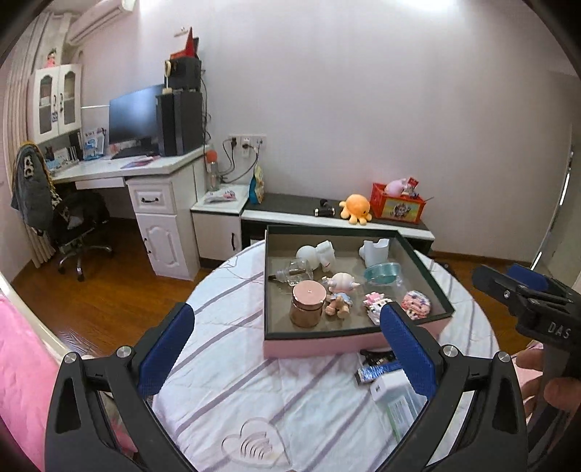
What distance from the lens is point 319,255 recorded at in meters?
0.377

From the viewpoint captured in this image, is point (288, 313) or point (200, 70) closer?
point (288, 313)

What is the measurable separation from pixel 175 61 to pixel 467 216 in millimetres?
2369

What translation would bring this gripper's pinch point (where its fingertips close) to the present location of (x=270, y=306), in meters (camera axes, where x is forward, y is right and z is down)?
(0.196, -0.022, 0.067)

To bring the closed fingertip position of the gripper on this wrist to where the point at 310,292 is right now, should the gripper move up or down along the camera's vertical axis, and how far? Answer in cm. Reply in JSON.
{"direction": "down", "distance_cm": 3.6}

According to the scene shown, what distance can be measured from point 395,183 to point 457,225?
851 millimetres

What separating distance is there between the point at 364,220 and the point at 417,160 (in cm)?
64.6

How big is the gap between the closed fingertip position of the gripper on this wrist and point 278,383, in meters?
0.167

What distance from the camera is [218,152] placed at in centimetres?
136.5

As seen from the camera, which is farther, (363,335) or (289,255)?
(289,255)

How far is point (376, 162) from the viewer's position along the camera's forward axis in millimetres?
1333

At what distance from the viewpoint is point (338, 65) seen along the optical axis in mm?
1023

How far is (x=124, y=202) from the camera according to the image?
1642 millimetres

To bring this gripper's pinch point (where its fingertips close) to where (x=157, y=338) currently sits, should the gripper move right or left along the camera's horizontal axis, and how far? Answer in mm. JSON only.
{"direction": "left", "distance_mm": 50}

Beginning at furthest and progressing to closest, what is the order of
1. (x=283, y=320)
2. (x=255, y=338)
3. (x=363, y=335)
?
(x=283, y=320), (x=255, y=338), (x=363, y=335)

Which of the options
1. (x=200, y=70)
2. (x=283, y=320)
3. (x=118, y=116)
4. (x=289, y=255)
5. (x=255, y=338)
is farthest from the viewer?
(x=118, y=116)

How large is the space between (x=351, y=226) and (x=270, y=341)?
3.427 feet

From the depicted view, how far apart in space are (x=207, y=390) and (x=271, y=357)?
9.2 centimetres

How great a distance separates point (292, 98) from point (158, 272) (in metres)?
1.392

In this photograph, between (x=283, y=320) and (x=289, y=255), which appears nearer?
(x=283, y=320)

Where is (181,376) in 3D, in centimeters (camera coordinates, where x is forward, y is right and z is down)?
(21.5, -12.8, 16.8)

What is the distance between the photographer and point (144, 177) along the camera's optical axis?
0.935 meters

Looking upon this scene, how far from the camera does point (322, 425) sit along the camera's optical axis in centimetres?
18.0

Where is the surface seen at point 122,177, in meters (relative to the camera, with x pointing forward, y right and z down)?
(0.930, -0.868, -0.326)

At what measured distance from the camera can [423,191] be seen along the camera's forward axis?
4.567ft

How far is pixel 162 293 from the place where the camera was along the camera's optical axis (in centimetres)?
119.0

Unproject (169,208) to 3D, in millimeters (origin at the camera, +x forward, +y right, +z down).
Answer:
(1021, -588, -154)
